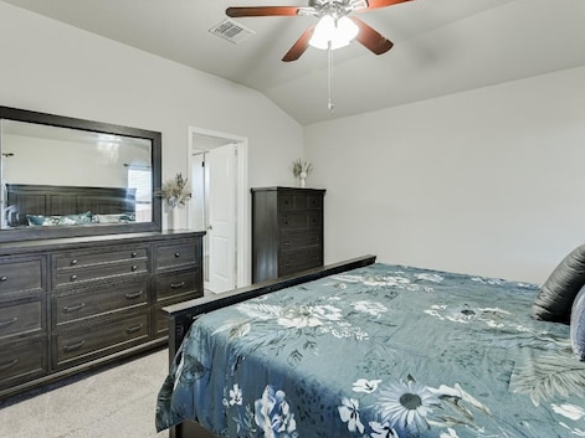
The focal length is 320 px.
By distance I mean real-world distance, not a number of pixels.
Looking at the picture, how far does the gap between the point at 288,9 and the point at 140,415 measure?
108 inches

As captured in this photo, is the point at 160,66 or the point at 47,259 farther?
the point at 160,66

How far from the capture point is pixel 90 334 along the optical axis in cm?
251

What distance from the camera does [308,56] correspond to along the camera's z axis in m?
3.40

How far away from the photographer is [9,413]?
82.3 inches

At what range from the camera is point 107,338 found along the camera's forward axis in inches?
102

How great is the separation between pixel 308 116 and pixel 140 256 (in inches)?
122

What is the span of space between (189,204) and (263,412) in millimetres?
2798

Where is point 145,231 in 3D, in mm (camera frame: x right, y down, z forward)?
(-1474, 116, 3203)

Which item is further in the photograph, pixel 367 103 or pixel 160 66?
pixel 367 103

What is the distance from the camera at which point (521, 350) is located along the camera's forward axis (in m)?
1.30

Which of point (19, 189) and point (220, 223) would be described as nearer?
point (19, 189)

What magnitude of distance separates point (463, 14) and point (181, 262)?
129 inches

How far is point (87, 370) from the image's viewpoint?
2.55 meters

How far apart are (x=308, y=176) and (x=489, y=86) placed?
258cm

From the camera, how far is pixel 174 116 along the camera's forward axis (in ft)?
11.4

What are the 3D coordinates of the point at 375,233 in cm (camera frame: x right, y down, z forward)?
(111, 19, 434)

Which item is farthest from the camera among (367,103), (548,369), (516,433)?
(367,103)

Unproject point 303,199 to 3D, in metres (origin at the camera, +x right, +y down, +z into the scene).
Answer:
(0.15, -0.29, 4.48)

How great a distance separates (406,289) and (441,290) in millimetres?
225

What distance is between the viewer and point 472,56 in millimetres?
3031

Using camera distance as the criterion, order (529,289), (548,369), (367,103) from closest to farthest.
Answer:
(548,369) < (529,289) < (367,103)

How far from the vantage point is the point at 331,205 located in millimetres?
4799
